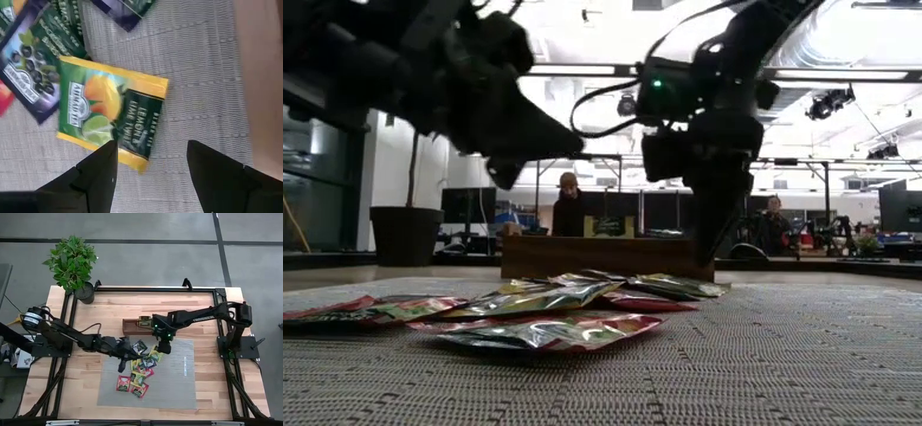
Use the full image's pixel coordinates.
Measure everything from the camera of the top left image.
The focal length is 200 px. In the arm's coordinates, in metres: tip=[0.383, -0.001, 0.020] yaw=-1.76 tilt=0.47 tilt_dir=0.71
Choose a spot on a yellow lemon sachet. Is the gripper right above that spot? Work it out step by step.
Yellow lemon sachet: at (111, 119)
Spot straight below the gripper: (165, 140)
Error right in the image ≈ -0.035 m
Error up in the image ≈ 0.013 m
Image right, in the arm's axes = (cos(yaw), sin(yaw)) = (cos(-1.76), sin(-1.76)) = (-0.188, -0.982)
Image up, in the arm's axes = (-sin(yaw), cos(yaw)) = (0.982, -0.188)
Move = error right * image right + error up * image up = -0.035 * (-0.188, -0.982) + 0.013 * (0.982, -0.188) = (0.019, 0.032) m
New position = tip + move = (0.383, -0.001) + (0.019, 0.032) = (0.402, 0.031) m
Distance to move = sqrt(0.019^2 + 0.032^2) = 0.037 m
Lined up (within 0.02 m)? 0.037 >= 0.02, so no
